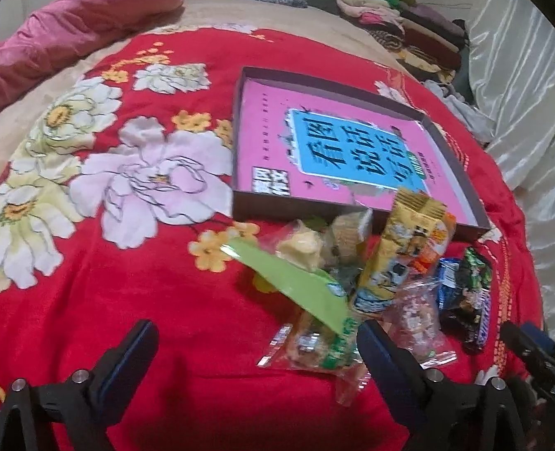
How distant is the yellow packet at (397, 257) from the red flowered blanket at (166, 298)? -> Roughly 140 millimetres.
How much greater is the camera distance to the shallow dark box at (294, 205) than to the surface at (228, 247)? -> That's about 46 millimetres.
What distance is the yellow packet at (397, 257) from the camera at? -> Maybe 133 millimetres.
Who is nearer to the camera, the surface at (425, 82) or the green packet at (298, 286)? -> The closer one is the green packet at (298, 286).
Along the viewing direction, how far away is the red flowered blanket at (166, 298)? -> The camera is 142 millimetres from the red flowered blanket at (166, 298).
